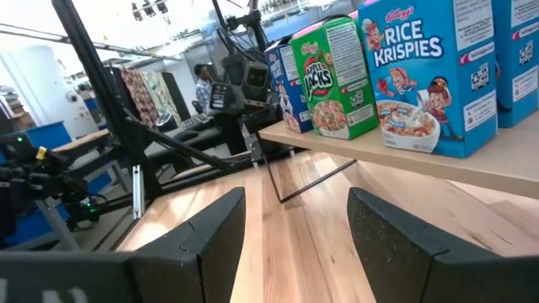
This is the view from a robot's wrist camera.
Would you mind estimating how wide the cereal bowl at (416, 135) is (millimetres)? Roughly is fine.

About 53 mm

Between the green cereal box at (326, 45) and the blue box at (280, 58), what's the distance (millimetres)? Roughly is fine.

About 102 mm

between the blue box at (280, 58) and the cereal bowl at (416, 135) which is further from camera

The blue box

